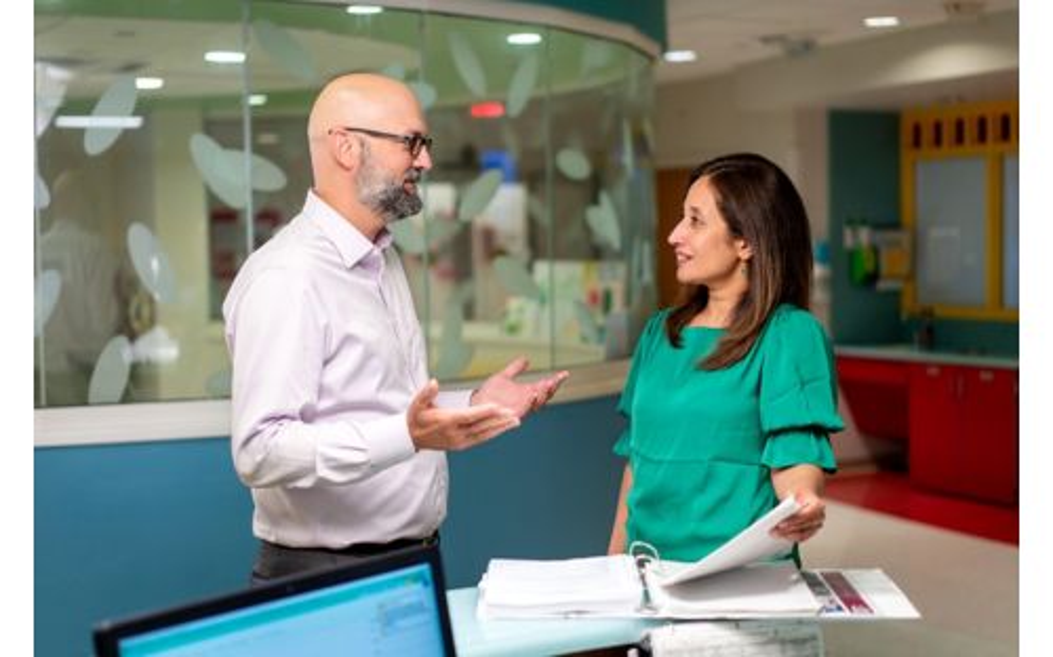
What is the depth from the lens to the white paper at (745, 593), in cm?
214.8
